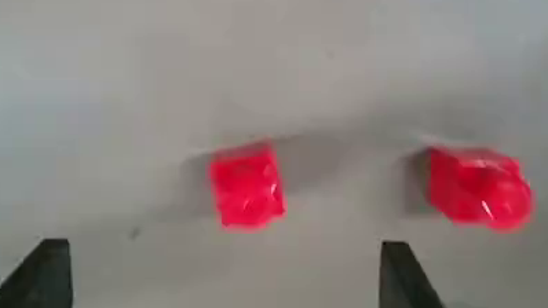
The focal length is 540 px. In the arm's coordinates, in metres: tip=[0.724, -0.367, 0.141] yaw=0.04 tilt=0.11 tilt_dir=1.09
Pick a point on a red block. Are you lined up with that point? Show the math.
Red block: at (247, 182)
Going straight down, the gripper lands at: (232, 169)
Error right in the picture ≈ 0.007 m
Error up in the picture ≈ -0.005 m
Picture right, in the arm's axes = (cos(yaw), sin(yaw)) = (cos(0.04), sin(0.04)) = (0.999, 0.040)
Picture up, in the arm's axes = (-sin(yaw), cos(yaw)) = (-0.040, 0.999)
Move = error right · picture right + error up · picture up = 0.007 · (0.999, 0.040) + (-0.005) · (-0.040, 0.999) = (0.007, -0.005) m
Target = tip + move = (0.724, -0.367) + (0.007, -0.005) = (0.731, -0.372) m
Length of the move = √(0.007² + (-0.005)²) = 0.009 m
Lined up (within 0.02 m)? 0.009 < 0.02, so yes
